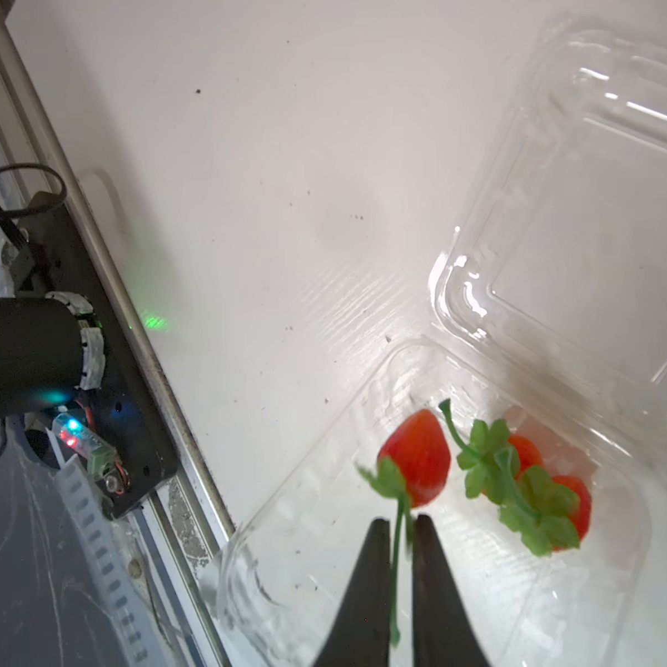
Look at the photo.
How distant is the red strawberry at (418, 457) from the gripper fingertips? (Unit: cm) approx 2.3 cm
